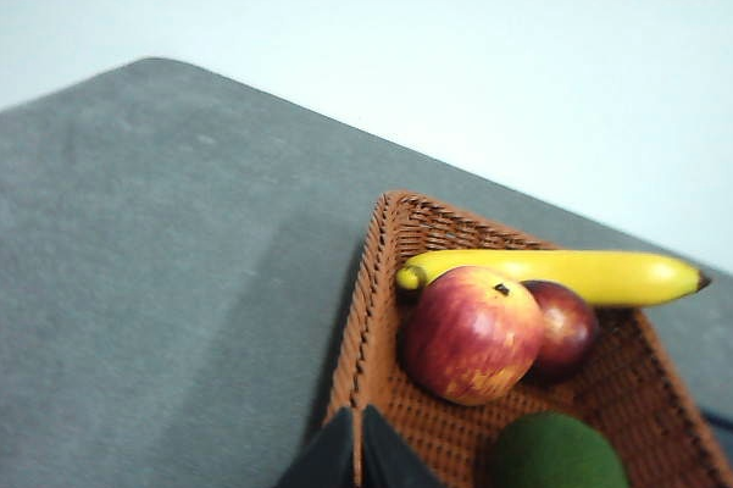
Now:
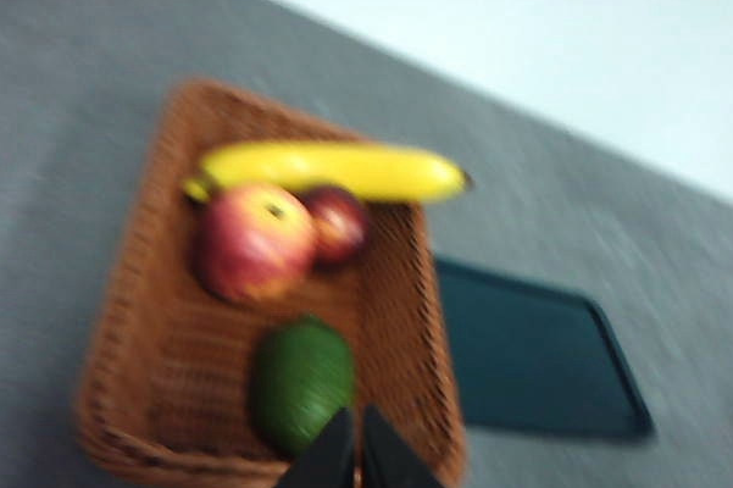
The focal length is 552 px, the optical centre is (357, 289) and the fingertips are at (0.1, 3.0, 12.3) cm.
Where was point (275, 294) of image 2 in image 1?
[499, 388]
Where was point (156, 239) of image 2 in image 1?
[376, 317]
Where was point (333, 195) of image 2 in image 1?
[553, 289]
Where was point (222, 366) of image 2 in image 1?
[445, 473]
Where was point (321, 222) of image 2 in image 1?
[544, 313]
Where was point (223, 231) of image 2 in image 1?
[447, 306]
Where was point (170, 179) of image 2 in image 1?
[382, 268]
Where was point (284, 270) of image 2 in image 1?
[516, 354]
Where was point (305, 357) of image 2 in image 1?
[571, 449]
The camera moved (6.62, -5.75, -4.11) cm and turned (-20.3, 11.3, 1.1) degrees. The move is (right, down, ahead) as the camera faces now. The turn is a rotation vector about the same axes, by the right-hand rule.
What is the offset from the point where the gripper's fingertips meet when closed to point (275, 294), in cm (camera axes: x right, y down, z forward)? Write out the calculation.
In image 1: (499, 388)
Lens distortion: small
Corrected for the turn = (499, 388) rotated by (20.3, -11.3, -1.1) degrees = (386, 188)
Shift in x = 386 - 275 = 111 px
Pixels from centre = 386 - 357 = 29 px
Depth = (focal length * move right - pixels from centre * move ahead) / shift = (552 * 6.62 - 29 * (-4.11)) / 111 = (3654.24 - (-119.19)) / 111 = 3773.43 / 111 = 34.0 cm
Right of the camera = (x - centre x) * depth / focal length = (275 - 357) * 34.0 / 552 = -5.1 cm
Down from the camera = (y - centre y) * depth / focal length = (294 - 289) * 34.0 / 552 = 0.3 cm
Offset = (right, down, depth) - fingertips = (-5.1, 0.3, 34.0) - (0.1, 3.0, 12.3) = (-5.2, -2.7, 21.7) cm
Between the fingers? no
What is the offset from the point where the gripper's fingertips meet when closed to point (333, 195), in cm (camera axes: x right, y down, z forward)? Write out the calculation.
In image 1: (553, 289)
Lens distortion: small
Corrected for the turn = (553, 289) rotated by (20.3, -11.3, -1.1) degrees = (443, 87)
Shift in x = 443 - 333 = 110 px
Pixels from centre = 443 - 357 = 86 px
Depth = (focal length * move right - pixels from centre * move ahead) / shift = (552 * 6.62 - 86 * (-4.11)) / 110 = (3654.24 - (-353.46)) / 110 = 4007.7 / 110 = 36.4 cm
Right of the camera = (x - centre x) * depth / focal length = (333 - 357) * 36.4 / 552 = -1.6 cm
Down from the camera = (y - centre y) * depth / focal length = (195 - 289) * 36.4 / 552 = -6.2 cm
Offset = (right, down, depth) - fingertips = (-1.6, -6.2, 36.4) - (0.1, 3.0, 12.3) = (-1.7, -9.2, 24.1) cm
Between the fingers? no
